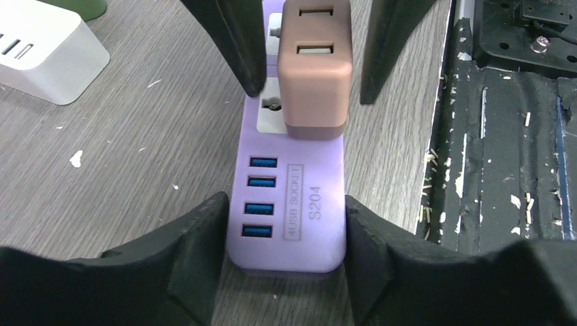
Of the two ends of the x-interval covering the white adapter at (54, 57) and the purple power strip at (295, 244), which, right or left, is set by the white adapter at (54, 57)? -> Left
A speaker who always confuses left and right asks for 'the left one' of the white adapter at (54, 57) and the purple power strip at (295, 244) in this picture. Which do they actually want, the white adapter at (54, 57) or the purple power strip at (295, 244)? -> The purple power strip
